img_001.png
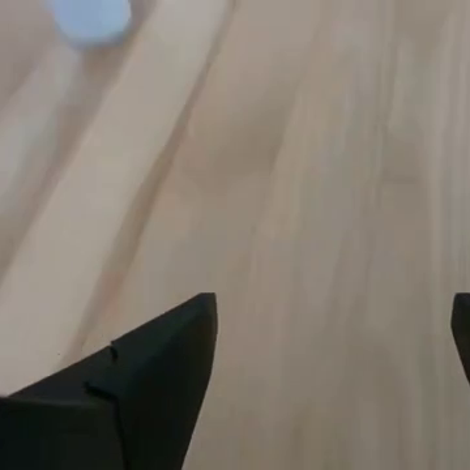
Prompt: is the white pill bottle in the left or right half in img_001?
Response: Left

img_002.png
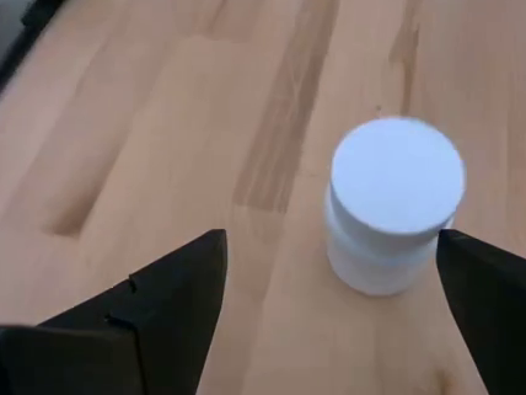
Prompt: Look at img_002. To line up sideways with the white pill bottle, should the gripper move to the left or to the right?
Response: Right

